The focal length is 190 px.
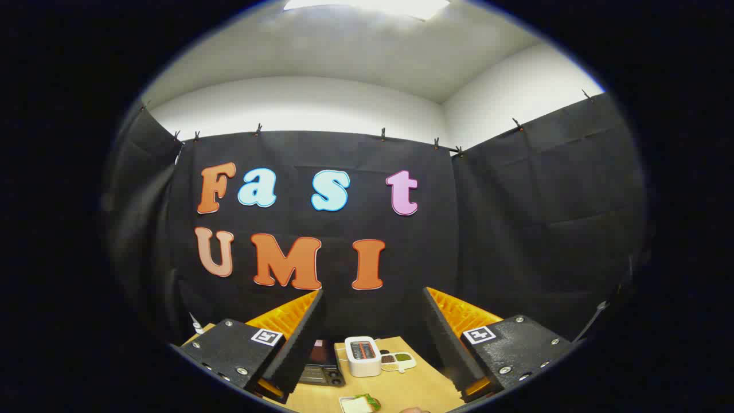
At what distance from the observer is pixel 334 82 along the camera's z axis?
1642 millimetres

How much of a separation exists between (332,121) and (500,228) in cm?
165.1

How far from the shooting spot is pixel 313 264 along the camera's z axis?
0.806m

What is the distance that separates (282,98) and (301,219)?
1.623 meters

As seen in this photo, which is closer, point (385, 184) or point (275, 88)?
point (385, 184)

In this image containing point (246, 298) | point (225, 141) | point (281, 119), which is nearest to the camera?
point (246, 298)

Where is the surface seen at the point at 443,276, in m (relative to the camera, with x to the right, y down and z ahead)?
(0.398, 0.405, 0.954)

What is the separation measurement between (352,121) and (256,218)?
135.5cm

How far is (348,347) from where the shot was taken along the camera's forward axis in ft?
1.780

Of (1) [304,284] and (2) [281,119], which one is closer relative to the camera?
(1) [304,284]

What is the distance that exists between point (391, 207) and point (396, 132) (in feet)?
3.750

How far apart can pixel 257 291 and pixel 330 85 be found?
229.4cm

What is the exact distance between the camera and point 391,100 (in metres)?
1.790

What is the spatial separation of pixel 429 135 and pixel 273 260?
1917 mm

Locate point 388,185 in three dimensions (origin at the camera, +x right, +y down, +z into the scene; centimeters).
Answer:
(8.5, -17.7, 100.4)

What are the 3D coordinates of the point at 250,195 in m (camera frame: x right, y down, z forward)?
(-0.615, -0.108, 0.803)

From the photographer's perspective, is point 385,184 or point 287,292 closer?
point 287,292

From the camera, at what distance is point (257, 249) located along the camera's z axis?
0.751 metres

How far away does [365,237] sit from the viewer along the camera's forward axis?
90.2 centimetres

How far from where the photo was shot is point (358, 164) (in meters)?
0.992

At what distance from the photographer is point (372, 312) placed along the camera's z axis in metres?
0.826

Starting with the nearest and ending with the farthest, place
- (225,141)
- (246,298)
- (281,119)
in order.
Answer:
(246,298) < (225,141) < (281,119)

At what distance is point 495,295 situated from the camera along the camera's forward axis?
29.18 inches
